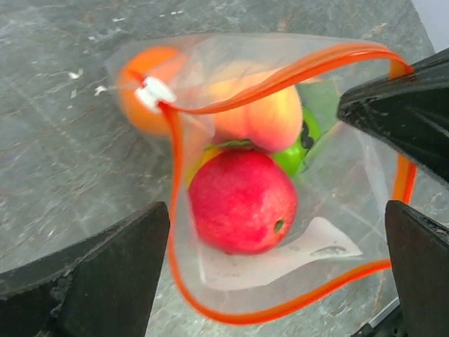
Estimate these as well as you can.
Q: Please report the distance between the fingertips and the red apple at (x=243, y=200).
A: Measured from the fingertips, the red apple at (x=243, y=200) is 110 millimeters away.
